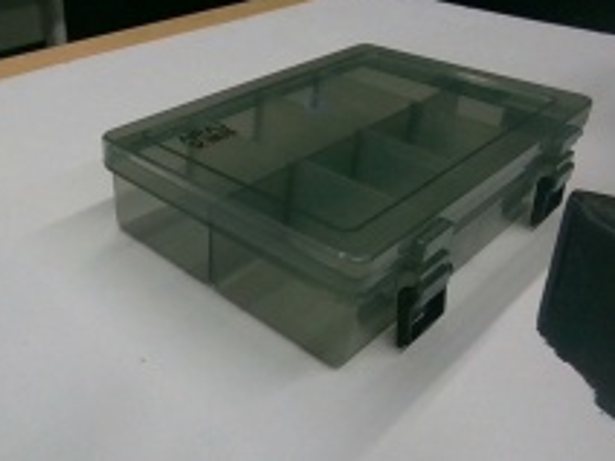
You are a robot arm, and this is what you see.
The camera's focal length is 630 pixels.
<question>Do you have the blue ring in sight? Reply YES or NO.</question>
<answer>NO.</answer>
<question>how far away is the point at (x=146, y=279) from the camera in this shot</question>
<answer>I'd say 250 mm.</answer>
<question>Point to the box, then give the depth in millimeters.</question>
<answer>(x=346, y=187), 242 mm</answer>
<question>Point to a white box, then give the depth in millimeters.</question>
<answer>I can't see the white box here.</answer>
